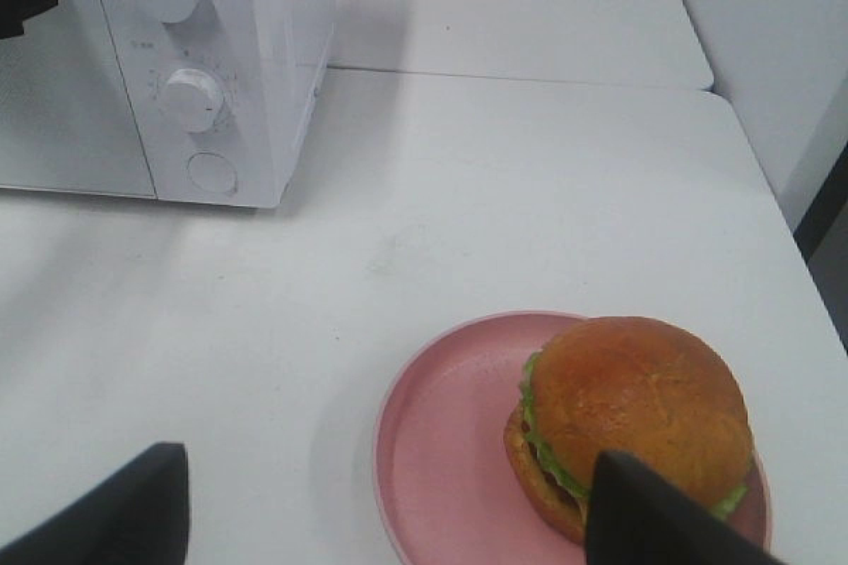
Operator: Relative to the hand, does the burger at (x=632, y=410) fall on the left or right?
Robot: right
Operator: Is the burger at (x=632, y=410) beyond where the jaws end up after a 100 millimetres advance along their pointing direction? True or false?
Robot: true
Operator: Sideways move to line up with the pink plate at (x=452, y=468), please.
Robot: 35 millimetres to the right
Operator: If the end effector travels 100 millimetres straight along where it's pointed, does it stop short of the pink plate at (x=452, y=468)? True or false?
Robot: true
